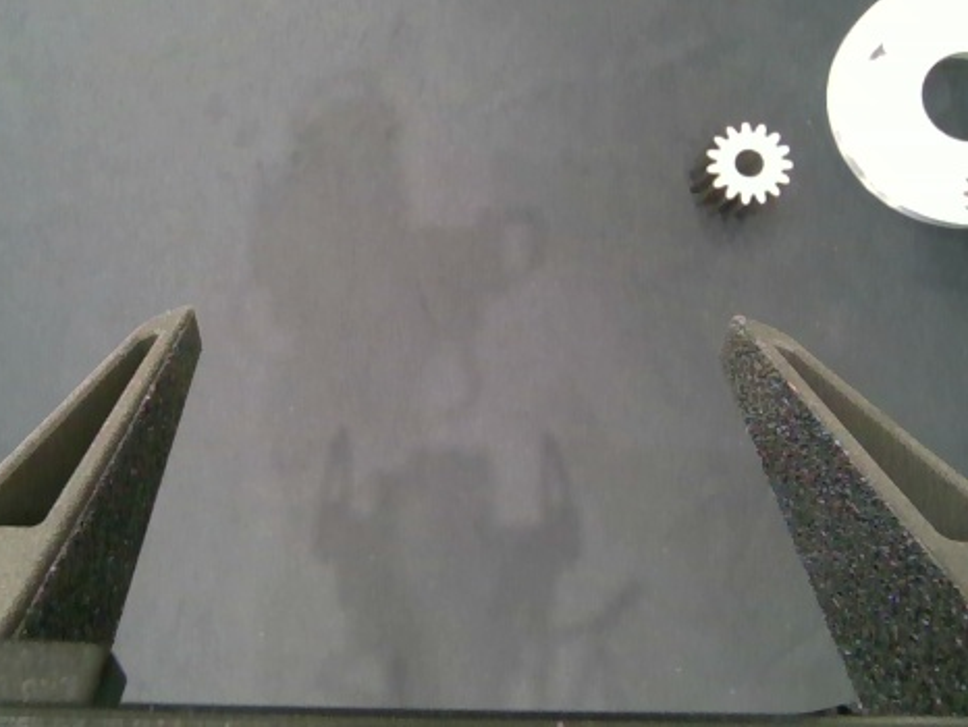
The silver planetary gear at pixel (x=744, y=169) measures 4cm across.
